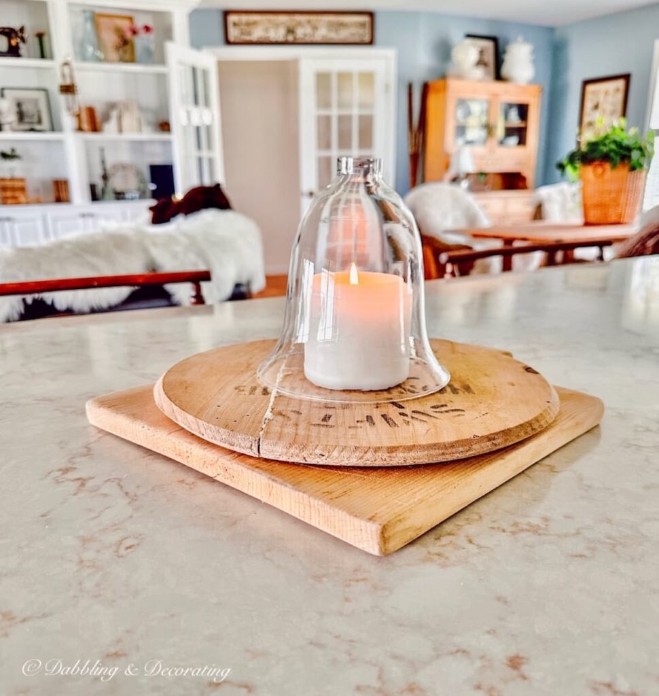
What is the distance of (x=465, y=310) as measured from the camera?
1.01m

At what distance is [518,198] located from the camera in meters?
5.70

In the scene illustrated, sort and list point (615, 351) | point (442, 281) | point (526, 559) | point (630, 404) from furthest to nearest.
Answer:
point (442, 281)
point (615, 351)
point (630, 404)
point (526, 559)

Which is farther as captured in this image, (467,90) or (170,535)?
(467,90)

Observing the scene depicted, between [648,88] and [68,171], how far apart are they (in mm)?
4592

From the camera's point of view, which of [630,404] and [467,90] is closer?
[630,404]

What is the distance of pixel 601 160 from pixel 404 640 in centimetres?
299

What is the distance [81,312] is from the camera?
1918mm

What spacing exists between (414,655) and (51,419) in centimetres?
40

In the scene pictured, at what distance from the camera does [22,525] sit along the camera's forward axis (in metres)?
0.38

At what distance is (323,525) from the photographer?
1.21ft

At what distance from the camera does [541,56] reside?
600 centimetres

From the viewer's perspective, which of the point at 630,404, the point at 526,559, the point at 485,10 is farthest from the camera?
the point at 485,10

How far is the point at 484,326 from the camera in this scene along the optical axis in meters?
0.90

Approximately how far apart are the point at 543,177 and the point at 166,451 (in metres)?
6.51

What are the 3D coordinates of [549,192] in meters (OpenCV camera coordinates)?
(1.90, -1.35, 5.41)

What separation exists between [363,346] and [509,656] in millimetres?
273

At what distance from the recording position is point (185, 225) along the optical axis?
2.59 m

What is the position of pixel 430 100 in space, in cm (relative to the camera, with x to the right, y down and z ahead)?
(86, -212, 537)

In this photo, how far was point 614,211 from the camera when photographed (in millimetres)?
3074

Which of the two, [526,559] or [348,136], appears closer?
[526,559]

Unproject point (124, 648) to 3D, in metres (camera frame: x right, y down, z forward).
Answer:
(-0.09, 0.13, 0.28)

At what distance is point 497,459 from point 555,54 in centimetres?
665
